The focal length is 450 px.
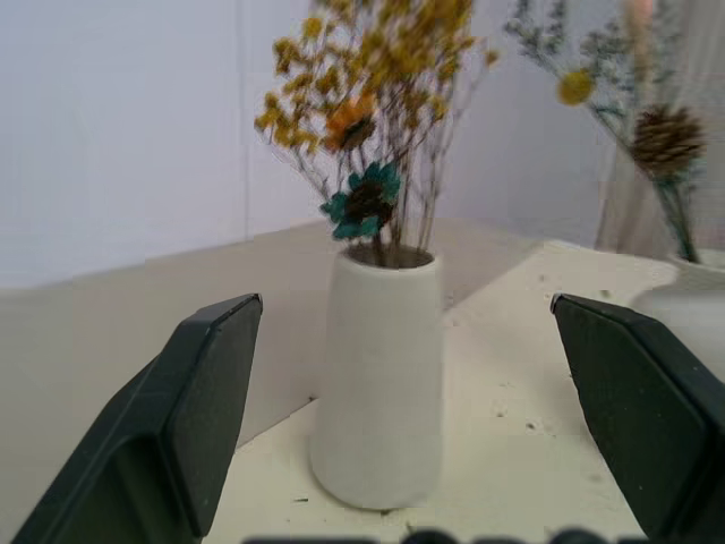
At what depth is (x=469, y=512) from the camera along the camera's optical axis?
24.8 cm

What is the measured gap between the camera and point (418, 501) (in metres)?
0.24

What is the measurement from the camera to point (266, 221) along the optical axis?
0.74 m

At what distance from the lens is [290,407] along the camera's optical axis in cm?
32.7

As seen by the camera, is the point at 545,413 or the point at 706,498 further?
the point at 545,413

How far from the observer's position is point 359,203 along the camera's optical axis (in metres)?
0.20

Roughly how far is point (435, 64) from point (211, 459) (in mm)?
196

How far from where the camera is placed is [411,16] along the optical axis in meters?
0.20

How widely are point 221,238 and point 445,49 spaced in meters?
0.54

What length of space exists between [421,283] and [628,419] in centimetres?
13.3

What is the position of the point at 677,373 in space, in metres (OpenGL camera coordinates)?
(0.047, -0.014, -0.065)

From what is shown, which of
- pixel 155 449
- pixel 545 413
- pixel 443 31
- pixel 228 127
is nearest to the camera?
pixel 155 449

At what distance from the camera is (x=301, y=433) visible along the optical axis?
11.81 inches

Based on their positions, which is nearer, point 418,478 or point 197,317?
point 197,317

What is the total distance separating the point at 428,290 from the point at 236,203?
1.755ft

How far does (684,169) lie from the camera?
24.7 centimetres

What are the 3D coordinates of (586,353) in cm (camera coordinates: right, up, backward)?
(4.5, -1.5, -8.9)

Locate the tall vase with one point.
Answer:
(378, 381)
